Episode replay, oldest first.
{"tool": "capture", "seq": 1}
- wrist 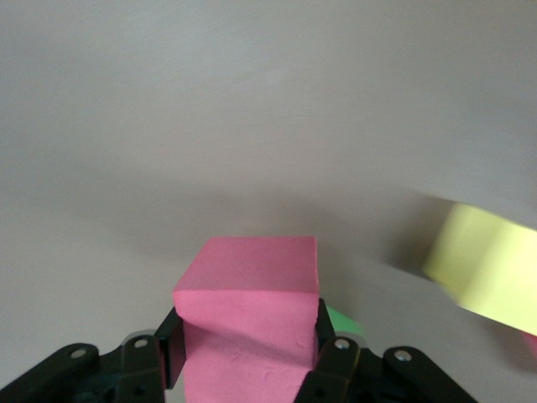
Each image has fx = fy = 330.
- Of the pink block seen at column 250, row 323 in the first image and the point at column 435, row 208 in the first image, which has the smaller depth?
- The pink block seen at column 250, row 323 in the first image
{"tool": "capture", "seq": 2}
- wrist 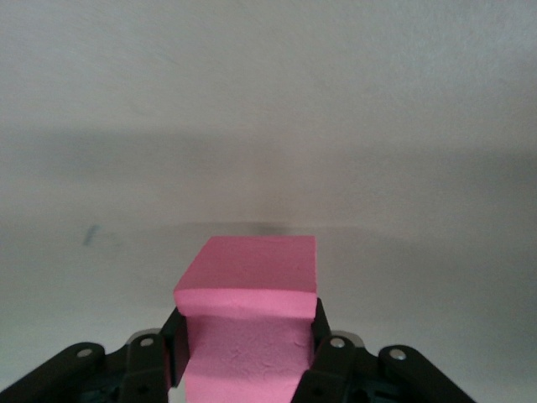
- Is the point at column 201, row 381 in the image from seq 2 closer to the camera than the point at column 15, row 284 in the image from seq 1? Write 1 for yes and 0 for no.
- 1
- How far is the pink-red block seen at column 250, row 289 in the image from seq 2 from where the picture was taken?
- 133mm
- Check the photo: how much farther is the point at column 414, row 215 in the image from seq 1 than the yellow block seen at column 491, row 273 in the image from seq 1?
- 49mm
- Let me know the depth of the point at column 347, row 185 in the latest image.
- 210mm
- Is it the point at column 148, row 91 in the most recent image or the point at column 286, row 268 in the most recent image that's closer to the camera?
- The point at column 286, row 268 in the most recent image
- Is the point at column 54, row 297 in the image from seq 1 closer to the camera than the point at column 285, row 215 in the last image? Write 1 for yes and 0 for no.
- 0
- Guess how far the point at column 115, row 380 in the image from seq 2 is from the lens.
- 104mm
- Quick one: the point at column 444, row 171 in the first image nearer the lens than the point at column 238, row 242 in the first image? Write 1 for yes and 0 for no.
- 0
